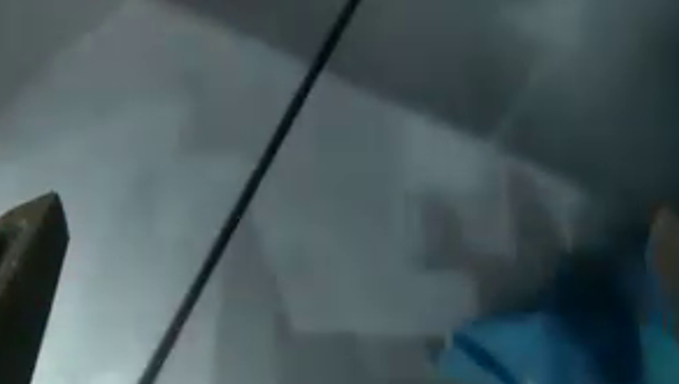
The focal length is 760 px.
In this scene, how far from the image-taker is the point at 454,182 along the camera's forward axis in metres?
0.233

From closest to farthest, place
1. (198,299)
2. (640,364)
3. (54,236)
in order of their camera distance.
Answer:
1. (54,236)
2. (640,364)
3. (198,299)

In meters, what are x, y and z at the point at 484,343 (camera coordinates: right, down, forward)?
(0.039, 0.040, 0.204)

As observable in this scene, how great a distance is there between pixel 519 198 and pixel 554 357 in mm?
57

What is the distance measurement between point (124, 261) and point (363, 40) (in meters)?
0.102

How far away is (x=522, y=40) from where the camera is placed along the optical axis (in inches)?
9.83

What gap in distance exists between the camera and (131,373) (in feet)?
0.691

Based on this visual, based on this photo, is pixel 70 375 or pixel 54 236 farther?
pixel 70 375

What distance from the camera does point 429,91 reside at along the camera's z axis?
0.796 feet

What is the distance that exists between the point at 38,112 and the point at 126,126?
0.028 m

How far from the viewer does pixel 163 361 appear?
212 mm

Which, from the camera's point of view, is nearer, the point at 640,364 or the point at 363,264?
the point at 640,364

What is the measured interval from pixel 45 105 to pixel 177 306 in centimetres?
7.7

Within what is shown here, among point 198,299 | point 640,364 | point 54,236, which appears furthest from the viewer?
point 198,299

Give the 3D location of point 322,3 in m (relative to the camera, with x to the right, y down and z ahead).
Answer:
(-0.005, -0.061, 0.252)

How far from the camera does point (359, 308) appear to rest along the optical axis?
21.9 cm

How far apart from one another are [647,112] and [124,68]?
0.164 metres

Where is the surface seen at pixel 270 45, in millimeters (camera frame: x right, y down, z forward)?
(-22, -47, 246)

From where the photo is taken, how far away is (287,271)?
0.727 ft

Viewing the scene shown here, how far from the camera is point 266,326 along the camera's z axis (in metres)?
0.216

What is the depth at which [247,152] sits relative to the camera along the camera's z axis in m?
0.234

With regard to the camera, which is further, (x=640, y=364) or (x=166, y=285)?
(x=166, y=285)

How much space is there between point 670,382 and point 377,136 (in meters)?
0.110
